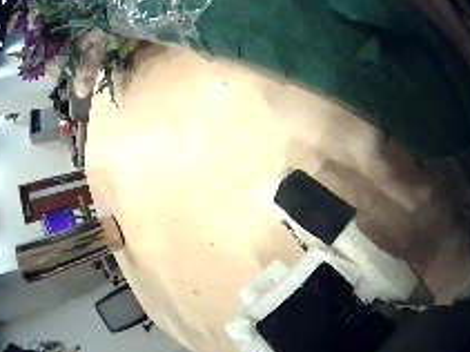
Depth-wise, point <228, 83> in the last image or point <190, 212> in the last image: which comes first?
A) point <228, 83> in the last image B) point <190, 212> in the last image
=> A) point <228, 83> in the last image
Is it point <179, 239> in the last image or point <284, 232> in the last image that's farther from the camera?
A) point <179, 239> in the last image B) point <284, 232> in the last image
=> A) point <179, 239> in the last image
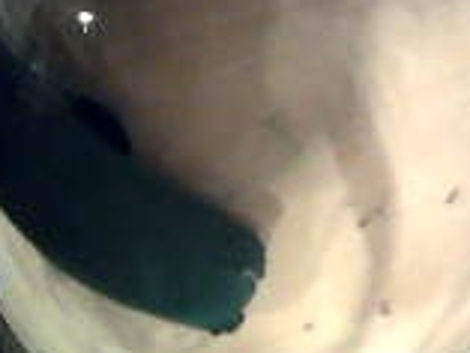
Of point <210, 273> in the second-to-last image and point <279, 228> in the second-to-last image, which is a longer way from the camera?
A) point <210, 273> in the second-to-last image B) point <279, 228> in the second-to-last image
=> A) point <210, 273> in the second-to-last image
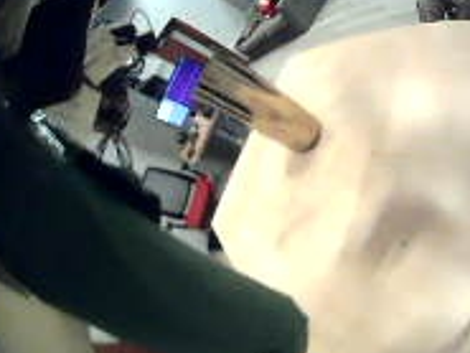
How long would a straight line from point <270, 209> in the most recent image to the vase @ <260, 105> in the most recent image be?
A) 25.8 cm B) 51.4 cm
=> A) 25.8 cm
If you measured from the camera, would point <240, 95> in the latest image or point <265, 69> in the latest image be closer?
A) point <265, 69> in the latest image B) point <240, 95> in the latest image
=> B) point <240, 95> in the latest image
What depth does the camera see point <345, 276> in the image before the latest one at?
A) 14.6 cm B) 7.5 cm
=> B) 7.5 cm
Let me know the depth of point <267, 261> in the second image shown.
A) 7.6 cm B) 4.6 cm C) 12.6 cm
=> A) 7.6 cm
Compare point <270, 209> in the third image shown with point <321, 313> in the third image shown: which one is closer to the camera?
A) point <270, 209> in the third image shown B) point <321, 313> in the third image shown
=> B) point <321, 313> in the third image shown
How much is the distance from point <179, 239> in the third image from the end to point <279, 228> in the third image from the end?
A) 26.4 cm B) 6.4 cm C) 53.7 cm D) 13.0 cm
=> D) 13.0 cm
